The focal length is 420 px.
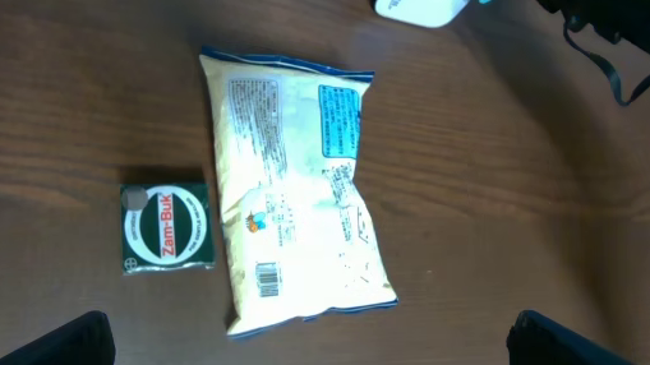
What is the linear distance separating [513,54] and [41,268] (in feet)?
1.674

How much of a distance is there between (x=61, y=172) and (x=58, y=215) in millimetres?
31

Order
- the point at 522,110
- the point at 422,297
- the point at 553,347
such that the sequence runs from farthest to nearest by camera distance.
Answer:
1. the point at 522,110
2. the point at 422,297
3. the point at 553,347

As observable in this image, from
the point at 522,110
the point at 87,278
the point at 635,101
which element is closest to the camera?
the point at 87,278

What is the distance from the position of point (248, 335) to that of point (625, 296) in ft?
1.453

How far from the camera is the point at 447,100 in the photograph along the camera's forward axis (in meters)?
0.439

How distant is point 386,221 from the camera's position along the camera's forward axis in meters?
0.385

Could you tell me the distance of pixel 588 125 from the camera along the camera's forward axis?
517 millimetres

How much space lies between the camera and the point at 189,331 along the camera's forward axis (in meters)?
0.304

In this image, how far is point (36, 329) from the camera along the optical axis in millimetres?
267

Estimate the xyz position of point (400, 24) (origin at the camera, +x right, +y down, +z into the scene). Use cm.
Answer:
(7.7, -16.2, 43.2)

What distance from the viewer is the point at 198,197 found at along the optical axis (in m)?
0.301

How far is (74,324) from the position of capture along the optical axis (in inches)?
3.10

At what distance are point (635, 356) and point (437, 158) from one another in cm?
33.2

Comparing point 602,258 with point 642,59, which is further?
point 642,59

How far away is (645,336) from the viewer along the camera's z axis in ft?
1.609

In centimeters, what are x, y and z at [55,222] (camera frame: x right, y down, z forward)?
(-19.1, 2.8, 28.3)

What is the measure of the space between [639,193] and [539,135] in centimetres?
17.1

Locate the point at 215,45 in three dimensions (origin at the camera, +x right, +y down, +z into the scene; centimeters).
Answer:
(-9.4, -11.7, 35.2)

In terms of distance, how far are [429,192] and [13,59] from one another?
36.3 centimetres

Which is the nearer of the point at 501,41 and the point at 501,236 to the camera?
the point at 501,236

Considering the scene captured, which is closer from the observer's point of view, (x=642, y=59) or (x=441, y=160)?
(x=441, y=160)

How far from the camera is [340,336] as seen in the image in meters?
0.349
